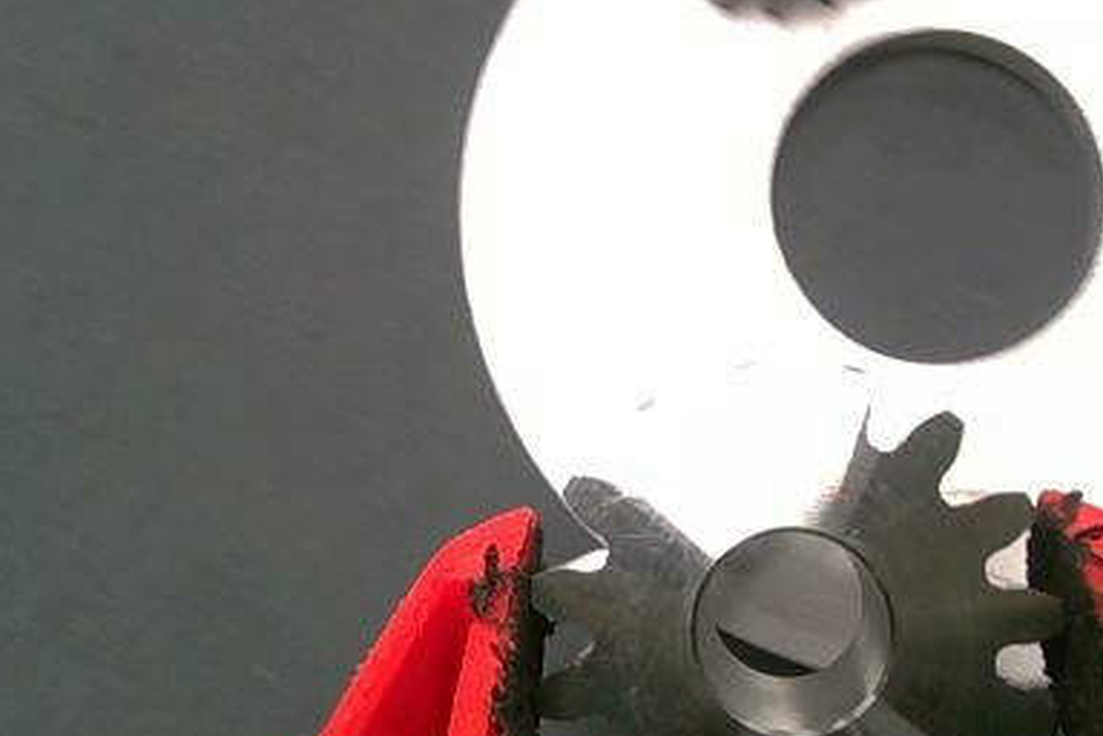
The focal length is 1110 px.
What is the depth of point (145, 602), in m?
0.158
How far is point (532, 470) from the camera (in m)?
0.160
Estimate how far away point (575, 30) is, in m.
0.168
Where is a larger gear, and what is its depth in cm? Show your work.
Position in the image: (799, 682)
Edges: (557, 718), (1055, 631)
Size in the image = sqrt((1055 - 557)^2 + (718 - 631)^2) = 506 px
Physical size: about 3.9 cm
Depth = focal length * physical size / size in the image = 1110 * 3.9 / 506 = 8.6 cm
